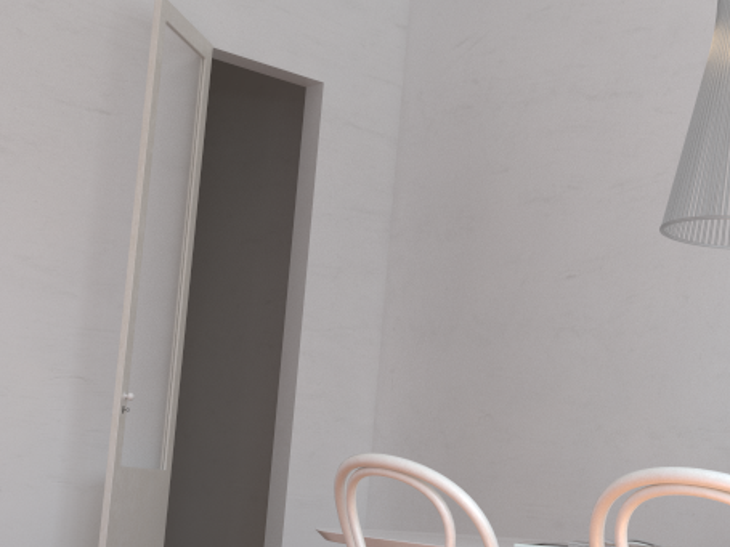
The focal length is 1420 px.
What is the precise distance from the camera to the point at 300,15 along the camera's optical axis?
4.81 metres

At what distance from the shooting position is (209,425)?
5698 mm

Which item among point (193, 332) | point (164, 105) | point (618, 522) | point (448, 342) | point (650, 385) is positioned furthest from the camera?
point (193, 332)

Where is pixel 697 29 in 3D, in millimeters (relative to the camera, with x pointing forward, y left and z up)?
(4013, -942, 694)

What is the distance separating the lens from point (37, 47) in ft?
13.9

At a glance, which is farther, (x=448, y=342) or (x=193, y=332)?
(x=193, y=332)

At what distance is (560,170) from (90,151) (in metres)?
1.40

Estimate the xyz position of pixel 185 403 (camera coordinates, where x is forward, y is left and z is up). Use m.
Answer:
(5.87, 0.72, -0.53)

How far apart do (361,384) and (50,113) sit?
1.36 m

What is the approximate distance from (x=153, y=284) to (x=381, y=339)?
1.00 m

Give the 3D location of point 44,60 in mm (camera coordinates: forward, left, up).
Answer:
(4241, 906, 604)

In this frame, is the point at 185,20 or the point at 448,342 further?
the point at 448,342

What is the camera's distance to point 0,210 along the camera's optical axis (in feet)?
13.5

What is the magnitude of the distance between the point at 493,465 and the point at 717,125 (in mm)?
2088

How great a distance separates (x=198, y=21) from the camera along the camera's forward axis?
4566 millimetres

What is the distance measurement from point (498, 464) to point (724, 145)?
75.0 inches

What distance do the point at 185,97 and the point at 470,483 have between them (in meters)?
1.47

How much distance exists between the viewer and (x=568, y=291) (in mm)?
4245

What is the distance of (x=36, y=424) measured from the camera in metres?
4.14

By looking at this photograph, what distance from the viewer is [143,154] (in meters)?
4.08

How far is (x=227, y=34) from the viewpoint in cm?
463

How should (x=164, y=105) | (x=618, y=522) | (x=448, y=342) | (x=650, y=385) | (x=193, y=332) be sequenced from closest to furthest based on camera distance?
(x=618, y=522) → (x=650, y=385) → (x=164, y=105) → (x=448, y=342) → (x=193, y=332)

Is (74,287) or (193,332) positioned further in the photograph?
(193,332)
